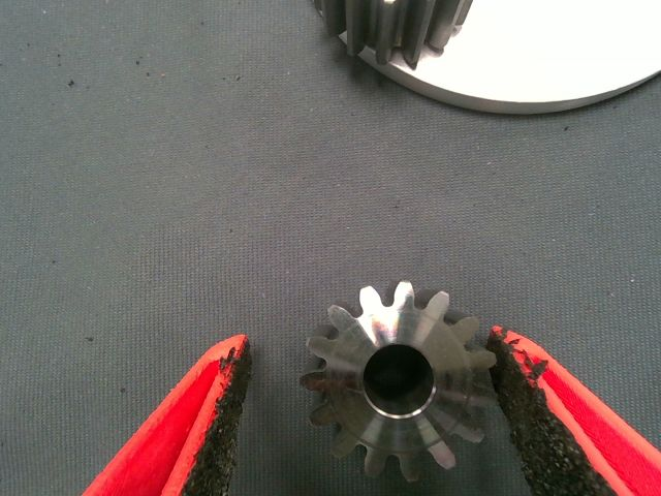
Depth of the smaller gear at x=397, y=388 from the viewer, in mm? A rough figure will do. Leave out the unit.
91

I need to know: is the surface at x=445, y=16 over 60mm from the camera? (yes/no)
yes

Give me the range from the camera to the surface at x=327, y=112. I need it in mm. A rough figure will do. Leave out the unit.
113

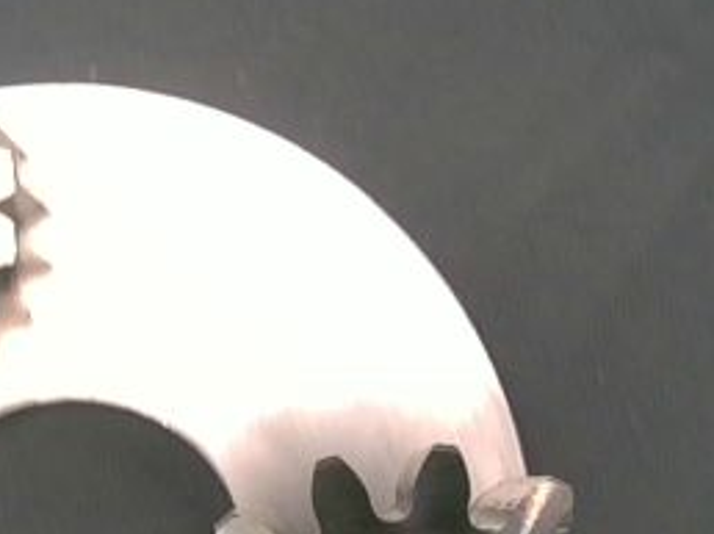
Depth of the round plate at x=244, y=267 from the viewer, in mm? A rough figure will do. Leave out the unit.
157

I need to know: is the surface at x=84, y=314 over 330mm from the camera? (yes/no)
no

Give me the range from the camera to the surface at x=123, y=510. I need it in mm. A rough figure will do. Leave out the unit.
158

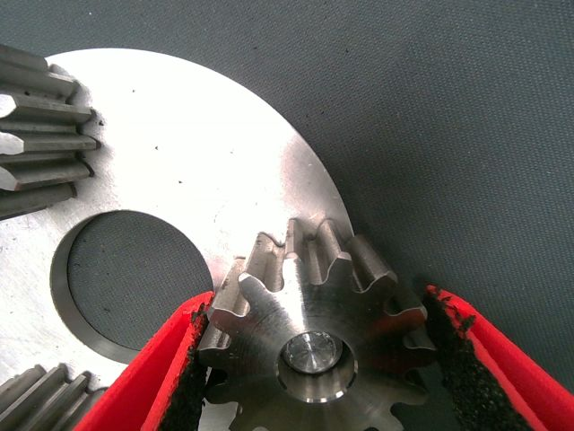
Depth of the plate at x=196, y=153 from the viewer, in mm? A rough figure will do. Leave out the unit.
94

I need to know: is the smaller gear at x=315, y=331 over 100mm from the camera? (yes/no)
no

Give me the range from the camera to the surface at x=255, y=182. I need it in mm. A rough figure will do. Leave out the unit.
95

